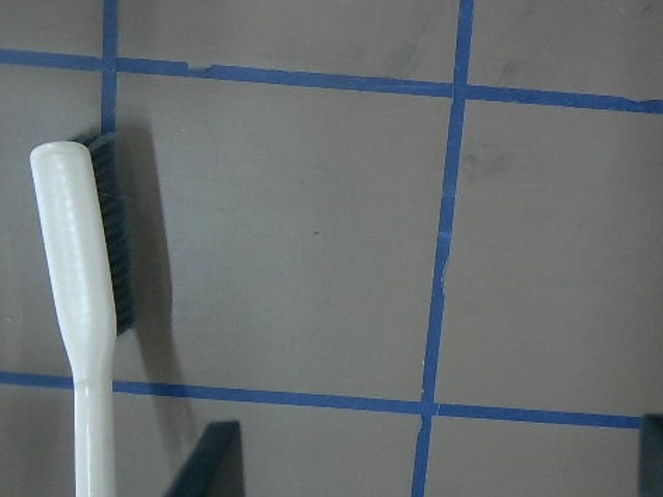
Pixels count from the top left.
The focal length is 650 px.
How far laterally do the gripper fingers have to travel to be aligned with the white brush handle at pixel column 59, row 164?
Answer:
0.219 metres to the left
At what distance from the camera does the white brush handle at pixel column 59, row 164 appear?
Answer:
approx. 0.406 metres
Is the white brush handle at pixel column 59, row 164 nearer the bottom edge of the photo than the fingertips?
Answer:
no
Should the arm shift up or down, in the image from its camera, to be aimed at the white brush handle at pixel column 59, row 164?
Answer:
up
